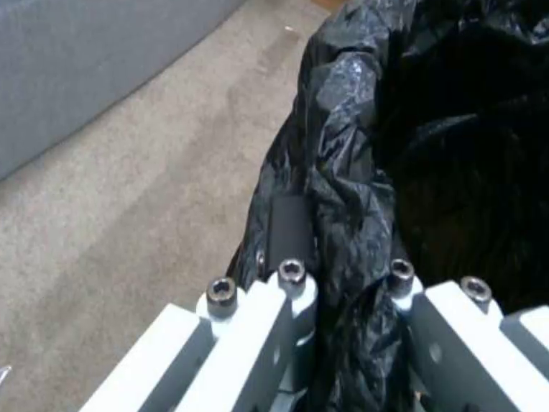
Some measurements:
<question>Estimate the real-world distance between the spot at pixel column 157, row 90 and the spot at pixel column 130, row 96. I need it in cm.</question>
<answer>Estimated: 5.1 cm.</answer>
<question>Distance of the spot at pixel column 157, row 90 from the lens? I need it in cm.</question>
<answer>Depth: 67.0 cm.</answer>
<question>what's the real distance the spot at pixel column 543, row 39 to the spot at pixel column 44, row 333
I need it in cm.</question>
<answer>I'd say 48.3 cm.</answer>
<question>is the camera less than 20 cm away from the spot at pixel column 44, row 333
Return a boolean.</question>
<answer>False</answer>
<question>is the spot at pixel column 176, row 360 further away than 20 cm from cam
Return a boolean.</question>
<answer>False</answer>
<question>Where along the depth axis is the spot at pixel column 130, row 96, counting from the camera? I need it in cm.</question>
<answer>It's about 64.2 cm away.</answer>
